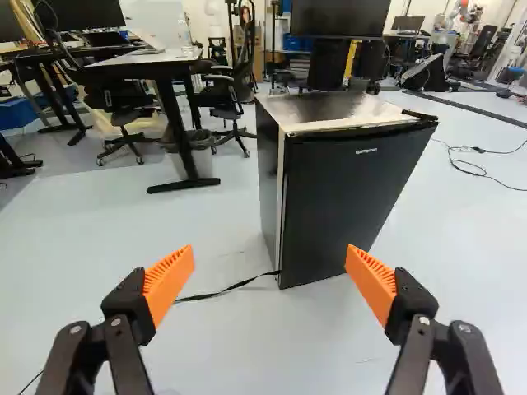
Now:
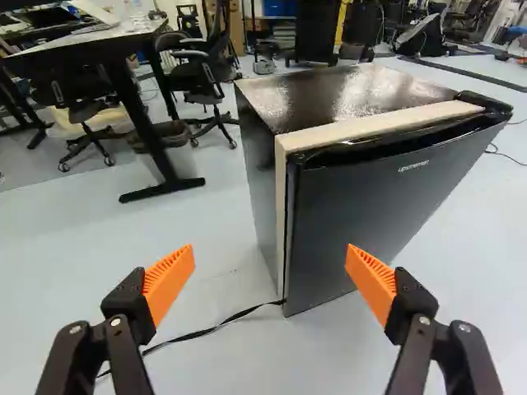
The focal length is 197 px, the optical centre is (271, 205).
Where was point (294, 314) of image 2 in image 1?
[289, 287]
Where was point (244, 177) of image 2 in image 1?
[255, 180]
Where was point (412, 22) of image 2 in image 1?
[417, 61]
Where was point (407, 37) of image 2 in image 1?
[411, 73]
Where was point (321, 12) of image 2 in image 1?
[333, 50]
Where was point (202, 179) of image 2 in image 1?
[218, 180]
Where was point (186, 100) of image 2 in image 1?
[211, 114]
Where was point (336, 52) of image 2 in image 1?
[345, 83]
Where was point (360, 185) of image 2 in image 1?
[332, 160]
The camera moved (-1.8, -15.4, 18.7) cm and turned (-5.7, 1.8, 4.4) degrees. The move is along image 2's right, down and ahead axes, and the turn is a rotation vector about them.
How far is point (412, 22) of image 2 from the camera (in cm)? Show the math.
Match in image 1: (417, 61)
Lens distortion: too large to triangulate
Estimated depth ≈ 364.9 cm
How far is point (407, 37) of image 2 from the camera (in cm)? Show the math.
Match in image 1: (411, 73)
Lens distortion: small
Corrected for the turn = (411, 73) rotated by (5.7, -1.8, -4.4) degrees = (401, 35)
Shift in x = 401 - 407 = -6 px, too small to triangulate
Estimated depth ≈ 369.2 cm
